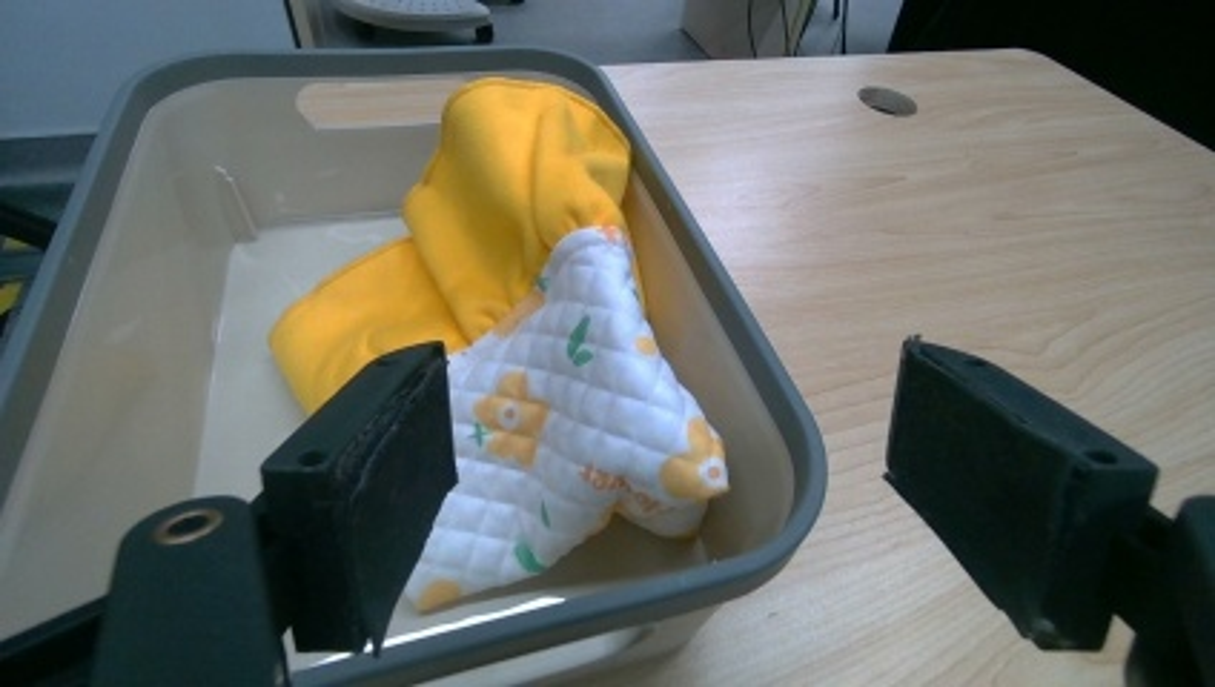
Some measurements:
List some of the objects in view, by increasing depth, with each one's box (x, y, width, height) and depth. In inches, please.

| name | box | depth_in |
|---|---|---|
| white quilted floral cloth | [407, 226, 321, 384] | 7.4 |
| gray plastic bin | [0, 49, 825, 635] | 7.9 |
| yellow cloth | [269, 77, 361, 335] | 8.3 |

